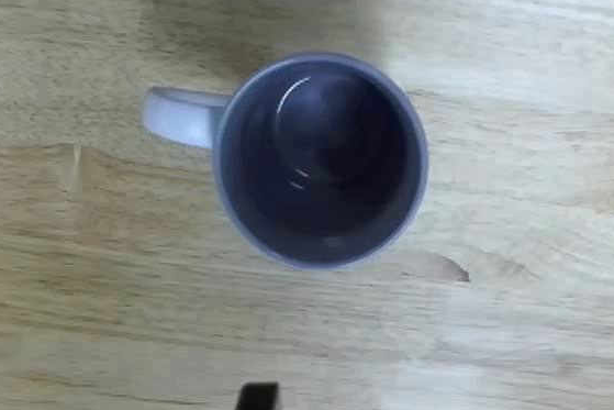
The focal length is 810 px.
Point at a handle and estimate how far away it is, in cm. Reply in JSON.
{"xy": [182, 113], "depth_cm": 32.9}
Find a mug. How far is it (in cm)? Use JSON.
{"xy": [314, 135], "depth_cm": 43.3}
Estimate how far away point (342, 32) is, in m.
0.417
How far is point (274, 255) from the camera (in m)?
0.325
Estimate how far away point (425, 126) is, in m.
0.434
